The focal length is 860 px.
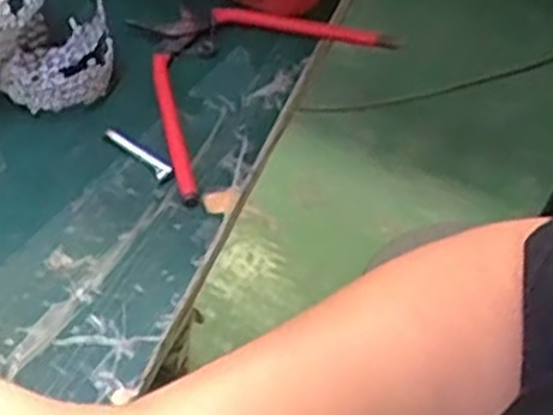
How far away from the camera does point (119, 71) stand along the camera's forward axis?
455 millimetres

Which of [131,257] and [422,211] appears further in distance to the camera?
[422,211]

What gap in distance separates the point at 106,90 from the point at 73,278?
0.114m

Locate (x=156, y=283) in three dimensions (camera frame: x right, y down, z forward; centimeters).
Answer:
(-5.4, 3.4, 38.2)

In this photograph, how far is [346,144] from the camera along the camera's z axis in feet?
4.509

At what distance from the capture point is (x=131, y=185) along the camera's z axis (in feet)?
1.368

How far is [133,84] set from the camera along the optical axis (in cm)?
45.1

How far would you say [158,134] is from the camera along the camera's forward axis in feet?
1.409

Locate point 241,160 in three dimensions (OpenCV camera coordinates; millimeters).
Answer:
(-17, -24, 430)

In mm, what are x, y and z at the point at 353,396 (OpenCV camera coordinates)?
(24, 60, 280)

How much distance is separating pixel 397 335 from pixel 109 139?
19.4 centimetres

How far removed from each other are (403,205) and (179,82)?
93.0 cm

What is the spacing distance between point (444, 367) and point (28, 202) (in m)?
0.210

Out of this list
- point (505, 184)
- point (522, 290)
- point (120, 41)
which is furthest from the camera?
point (505, 184)

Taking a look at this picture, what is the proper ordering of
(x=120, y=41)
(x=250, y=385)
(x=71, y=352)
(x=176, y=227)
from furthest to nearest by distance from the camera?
(x=120, y=41), (x=176, y=227), (x=71, y=352), (x=250, y=385)

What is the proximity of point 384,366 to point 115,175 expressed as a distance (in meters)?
0.184

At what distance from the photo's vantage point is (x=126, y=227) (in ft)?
1.313

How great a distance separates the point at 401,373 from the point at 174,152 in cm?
17.9

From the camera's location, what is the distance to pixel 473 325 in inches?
12.21

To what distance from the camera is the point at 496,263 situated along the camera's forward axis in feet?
1.082

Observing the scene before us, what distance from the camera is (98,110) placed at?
1.443 feet

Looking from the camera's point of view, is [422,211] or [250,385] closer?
[250,385]

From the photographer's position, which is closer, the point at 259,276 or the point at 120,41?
the point at 120,41
